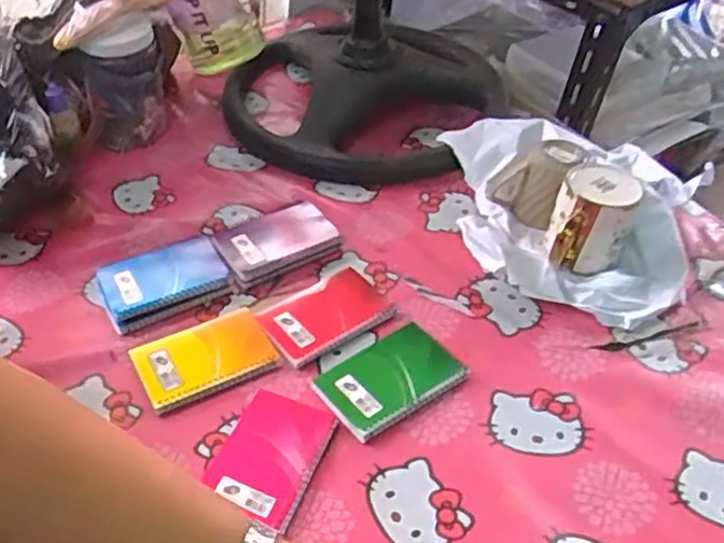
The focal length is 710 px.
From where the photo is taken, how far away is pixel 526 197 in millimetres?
873

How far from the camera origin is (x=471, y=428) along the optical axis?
0.667 m

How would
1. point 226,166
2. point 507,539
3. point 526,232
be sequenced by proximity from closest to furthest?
point 507,539, point 526,232, point 226,166

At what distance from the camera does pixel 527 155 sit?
0.866 metres

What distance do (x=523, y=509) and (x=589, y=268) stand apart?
0.979 feet

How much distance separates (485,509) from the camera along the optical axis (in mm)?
611

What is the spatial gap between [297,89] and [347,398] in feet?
1.922

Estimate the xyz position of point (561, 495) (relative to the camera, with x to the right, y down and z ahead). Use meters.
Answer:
(0.164, 0.187, 0.627)

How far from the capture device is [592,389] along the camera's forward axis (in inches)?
27.74

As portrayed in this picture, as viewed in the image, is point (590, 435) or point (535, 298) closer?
point (590, 435)

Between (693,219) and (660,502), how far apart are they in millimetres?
391

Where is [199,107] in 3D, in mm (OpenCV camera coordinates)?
(-240, -243, 1033)

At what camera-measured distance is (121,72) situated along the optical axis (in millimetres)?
904

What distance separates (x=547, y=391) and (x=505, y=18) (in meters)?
0.899

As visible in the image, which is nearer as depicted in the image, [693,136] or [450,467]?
[450,467]

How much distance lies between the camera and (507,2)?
143.1cm

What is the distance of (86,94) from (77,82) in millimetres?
20

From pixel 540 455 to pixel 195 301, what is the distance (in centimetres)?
36.9

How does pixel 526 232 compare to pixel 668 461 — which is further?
pixel 526 232

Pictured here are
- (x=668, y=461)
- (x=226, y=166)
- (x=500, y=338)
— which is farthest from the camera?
(x=226, y=166)

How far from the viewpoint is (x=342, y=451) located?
635 mm

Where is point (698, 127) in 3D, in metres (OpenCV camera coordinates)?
(0.516, -0.224, 1.191)

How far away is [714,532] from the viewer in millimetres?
616
